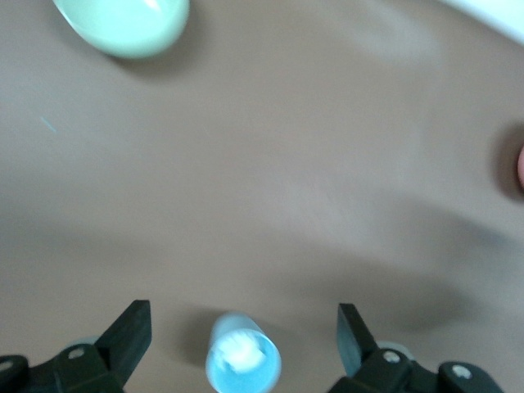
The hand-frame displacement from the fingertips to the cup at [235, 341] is 0.021 meters left, 0.101 meters down and 0.159 meters forward.
